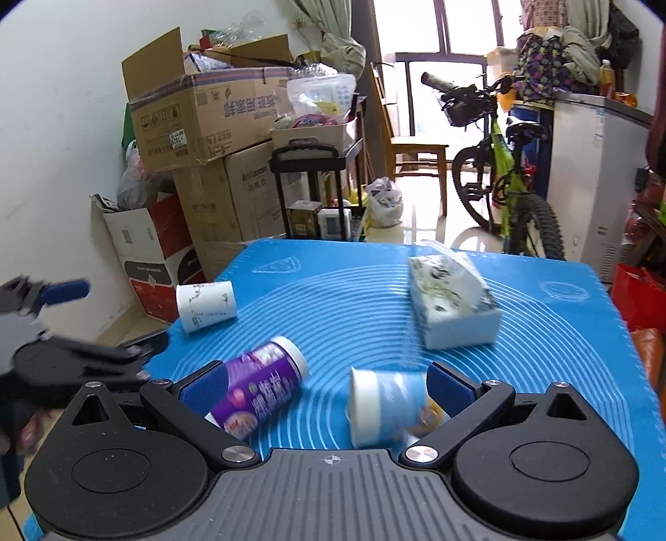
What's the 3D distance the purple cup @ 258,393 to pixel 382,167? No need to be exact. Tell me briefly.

roughly 183 cm

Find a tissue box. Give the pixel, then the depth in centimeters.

452,306, 32 cm

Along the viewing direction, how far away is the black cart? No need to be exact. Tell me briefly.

Approximately 110 cm.

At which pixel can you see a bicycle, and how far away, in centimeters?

500,167, 101 cm

